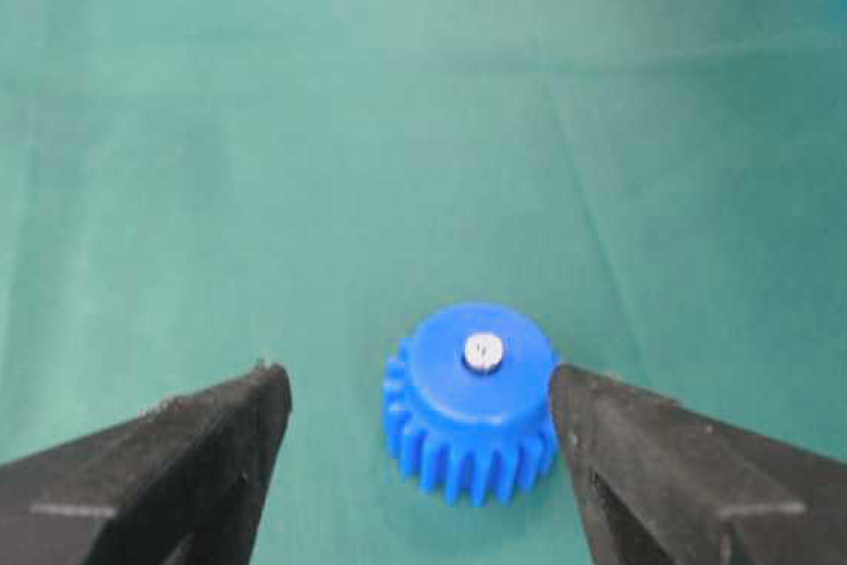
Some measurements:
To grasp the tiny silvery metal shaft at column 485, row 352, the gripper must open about 1.3 cm.
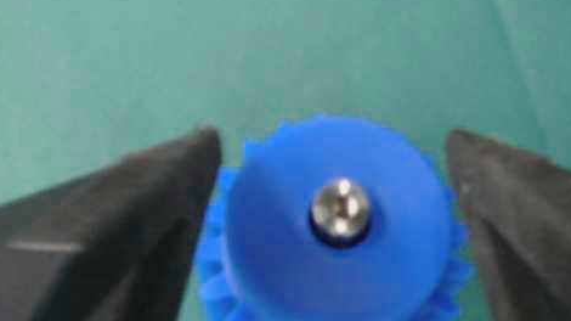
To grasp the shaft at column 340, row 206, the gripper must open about 1.4 cm.
